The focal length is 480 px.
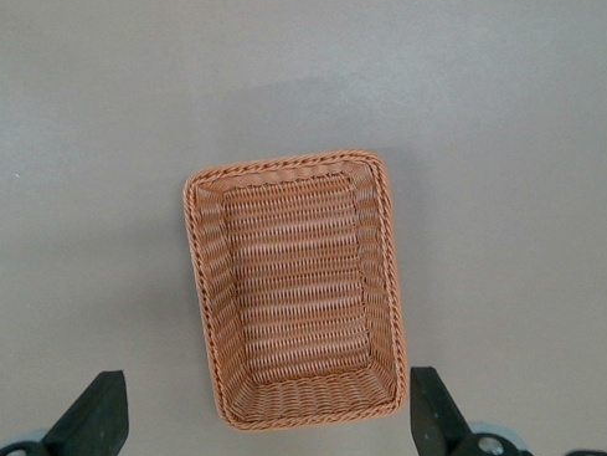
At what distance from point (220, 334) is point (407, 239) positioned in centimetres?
27.0

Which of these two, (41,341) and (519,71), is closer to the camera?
(519,71)

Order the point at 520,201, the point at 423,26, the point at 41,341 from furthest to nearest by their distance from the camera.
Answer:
the point at 41,341
the point at 520,201
the point at 423,26

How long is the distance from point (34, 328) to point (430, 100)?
617 millimetres

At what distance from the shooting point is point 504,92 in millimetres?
594

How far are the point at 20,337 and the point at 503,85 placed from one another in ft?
2.40

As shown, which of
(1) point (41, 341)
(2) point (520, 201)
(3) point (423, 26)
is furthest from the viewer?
(1) point (41, 341)

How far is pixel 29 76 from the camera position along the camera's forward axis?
601 mm

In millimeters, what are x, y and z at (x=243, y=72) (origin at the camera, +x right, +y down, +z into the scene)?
(-75, -196, 596)

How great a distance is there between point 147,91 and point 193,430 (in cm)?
47.3

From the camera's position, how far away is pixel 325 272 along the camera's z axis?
25.29 inches

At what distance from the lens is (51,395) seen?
68.8cm

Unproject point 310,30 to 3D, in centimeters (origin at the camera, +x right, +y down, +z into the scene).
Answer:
(0.9, -24.5, 58.4)

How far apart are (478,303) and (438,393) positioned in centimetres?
55.9

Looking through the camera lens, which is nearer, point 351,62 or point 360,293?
point 351,62

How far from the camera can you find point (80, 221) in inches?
25.11

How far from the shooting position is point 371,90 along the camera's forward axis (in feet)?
1.96

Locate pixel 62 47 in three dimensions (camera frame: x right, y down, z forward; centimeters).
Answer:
(-30.6, -22.9, 59.3)

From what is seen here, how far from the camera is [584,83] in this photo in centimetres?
59.0

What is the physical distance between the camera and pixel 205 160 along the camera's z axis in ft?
2.03

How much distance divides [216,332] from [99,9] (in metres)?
0.43

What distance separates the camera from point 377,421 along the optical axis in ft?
2.25

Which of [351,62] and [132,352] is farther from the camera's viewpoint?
[132,352]
